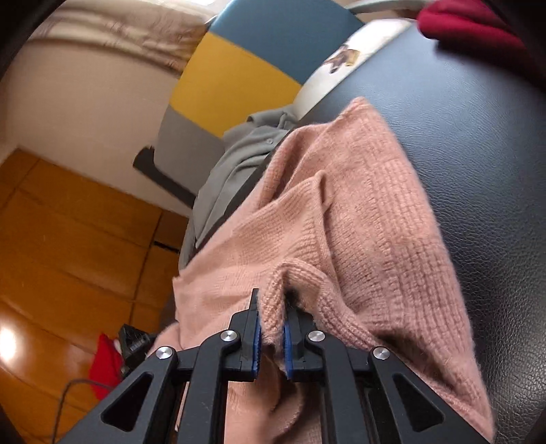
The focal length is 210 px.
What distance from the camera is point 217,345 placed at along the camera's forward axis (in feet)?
0.25

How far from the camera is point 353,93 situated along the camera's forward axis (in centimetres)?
19.7

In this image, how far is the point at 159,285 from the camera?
113.9 centimetres

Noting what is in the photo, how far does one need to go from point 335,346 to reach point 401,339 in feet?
0.12

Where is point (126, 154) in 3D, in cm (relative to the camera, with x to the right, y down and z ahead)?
(-97.4, -56.6, 107.7)

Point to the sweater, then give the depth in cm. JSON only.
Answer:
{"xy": [358, 218], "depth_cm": 11.6}

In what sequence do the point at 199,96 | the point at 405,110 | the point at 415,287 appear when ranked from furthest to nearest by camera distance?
the point at 199,96
the point at 405,110
the point at 415,287

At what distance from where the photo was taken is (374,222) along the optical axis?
0.10 m

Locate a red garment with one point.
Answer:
[468,24]

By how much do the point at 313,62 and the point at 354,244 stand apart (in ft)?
2.39

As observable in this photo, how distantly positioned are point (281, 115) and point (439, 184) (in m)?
0.66

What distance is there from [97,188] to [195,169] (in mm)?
889

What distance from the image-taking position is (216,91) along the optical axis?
65.0 centimetres

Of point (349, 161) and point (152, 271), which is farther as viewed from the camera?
point (152, 271)

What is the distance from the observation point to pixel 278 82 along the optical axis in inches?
23.40

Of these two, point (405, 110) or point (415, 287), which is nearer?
point (415, 287)

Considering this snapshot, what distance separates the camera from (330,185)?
142 millimetres

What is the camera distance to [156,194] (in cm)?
136.2

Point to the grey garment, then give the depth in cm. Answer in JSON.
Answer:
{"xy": [238, 160], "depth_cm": 66.9}

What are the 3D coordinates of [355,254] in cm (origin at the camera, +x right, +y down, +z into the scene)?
(4.7, 0.8, 11.3)
